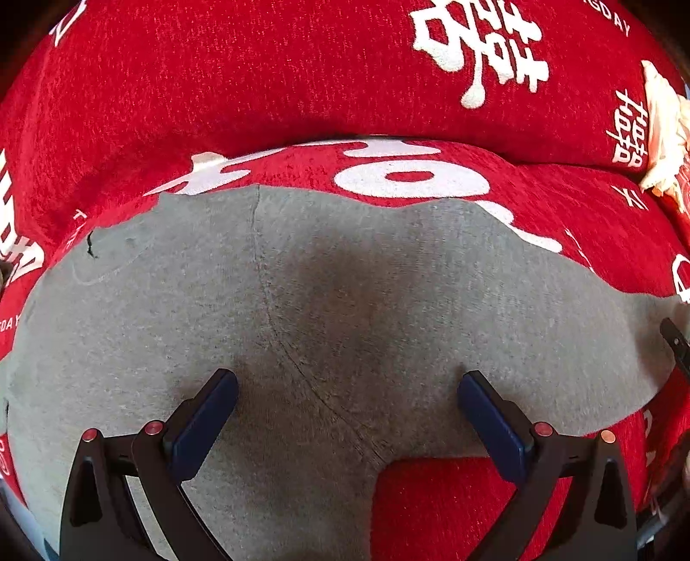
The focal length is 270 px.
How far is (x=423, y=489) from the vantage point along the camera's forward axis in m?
0.09

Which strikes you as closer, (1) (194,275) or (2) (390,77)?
(1) (194,275)

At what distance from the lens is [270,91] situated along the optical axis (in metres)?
0.17

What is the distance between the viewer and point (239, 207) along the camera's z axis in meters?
0.17

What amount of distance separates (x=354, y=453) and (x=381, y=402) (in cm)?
2.5

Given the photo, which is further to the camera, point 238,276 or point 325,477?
point 238,276

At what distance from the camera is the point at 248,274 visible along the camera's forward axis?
5.68 inches

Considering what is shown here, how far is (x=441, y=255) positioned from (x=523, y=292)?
5.7 centimetres

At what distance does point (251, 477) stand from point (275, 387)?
0.04 metres

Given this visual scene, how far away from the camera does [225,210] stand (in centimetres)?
17.5

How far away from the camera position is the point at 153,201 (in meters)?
0.22

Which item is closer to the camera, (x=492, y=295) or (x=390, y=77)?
(x=492, y=295)

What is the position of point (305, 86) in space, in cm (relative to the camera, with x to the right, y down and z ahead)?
(-3.6, -17.8, 17.5)

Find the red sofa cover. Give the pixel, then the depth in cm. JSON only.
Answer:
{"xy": [259, 86], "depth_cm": 16.6}

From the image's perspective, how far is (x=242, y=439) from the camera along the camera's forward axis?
99 mm

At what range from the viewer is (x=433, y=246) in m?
0.14

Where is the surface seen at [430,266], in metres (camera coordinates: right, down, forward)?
(0.043, -0.014, 0.133)

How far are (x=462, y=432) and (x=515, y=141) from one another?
324 mm

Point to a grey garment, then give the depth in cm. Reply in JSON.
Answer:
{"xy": [337, 302], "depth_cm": 13.2}
